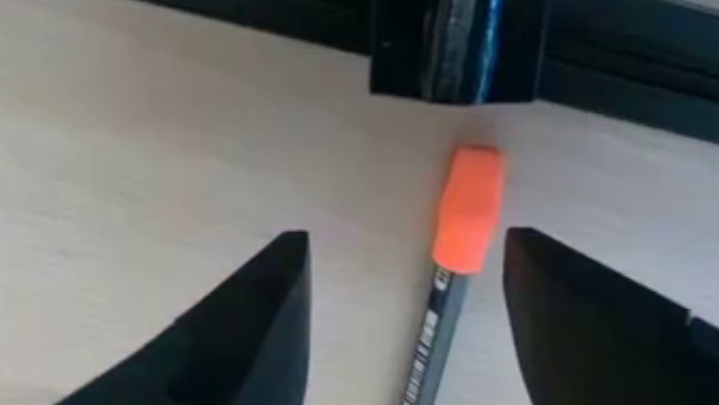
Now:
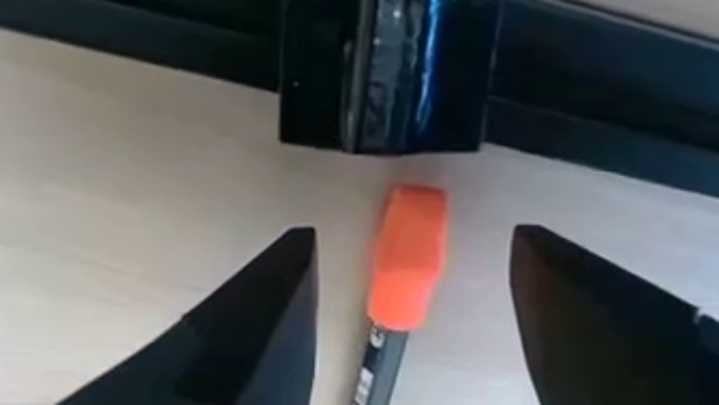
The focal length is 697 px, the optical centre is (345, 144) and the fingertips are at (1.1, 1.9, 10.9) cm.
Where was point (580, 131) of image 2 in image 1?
[625, 91]
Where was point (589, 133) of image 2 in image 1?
[633, 93]
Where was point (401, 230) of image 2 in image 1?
[462, 184]
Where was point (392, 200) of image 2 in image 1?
[456, 156]
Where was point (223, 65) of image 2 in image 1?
[326, 34]
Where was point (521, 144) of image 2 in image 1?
[571, 101]
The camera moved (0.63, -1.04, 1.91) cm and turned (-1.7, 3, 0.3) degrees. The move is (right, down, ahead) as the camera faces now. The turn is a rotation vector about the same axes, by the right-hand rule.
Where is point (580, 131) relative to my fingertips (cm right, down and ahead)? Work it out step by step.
Match in image 1: (625, 91)
Lens distortion: small
With the camera's turn undone = (625, 91) rotated by (1.7, -3, -0.3) degrees = (584, 70)
Disparity in y = 70 − 131 = -61 px
Pixels from centre = 70 − 144 = -74 px
Depth = (focal length × move down − pixels from centre × move ahead) / disparity = (697 × (-1.04) − (-74) × 1.91) / (-61) = (-724.88 − (-141.34)) / (-61) = -583.54 / (-61) = 9.6 cm
Right of the camera = (x − centre x) × depth / focal length = (580 − 345) × 9.6 / 697 = 3.2 cm
Down from the camera = (y − centre y) × depth / focal length = (131 − 144) × 9.6 / 697 = -0.2 cm
Offset = (right, down, depth) − fingertips = (3.2, -0.2, 9.6) − (1.1, 1.9, 10.9) = (2.1, -2.1, -1.3) cm
Between the fingers? no
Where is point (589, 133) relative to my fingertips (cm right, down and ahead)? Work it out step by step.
Match in image 1: (633, 93)
Lens distortion: small
With the camera's turn undone = (633, 93) rotated by (1.7, -3, -0.3) degrees = (592, 72)
Disparity in y = 72 − 133 = -61 px
Pixels from centre = 72 − 144 = -72 px
Depth = (focal length × move down − pixels from centre × move ahead) / disparity = (697 × (-1.04) − (-72) × 1.91) / (-61) = (-724.88 − (-137.52)) / (-61) = -587.36 / (-61) = 9.6 cm
Right of the camera = (x − centre x) × depth / focal length = (589 − 345) × 9.6 / 697 = 3.4 cm
Down from the camera = (y − centre y) × depth / focal length = (133 − 144) × 9.6 / 697 = -0.2 cm
Offset = (right, down, depth) − fingertips = (3.4, -0.2, 9.6) − (1.1, 1.9, 10.9) = (2.3, -2.1, -1.3) cm
Between the fingers? no
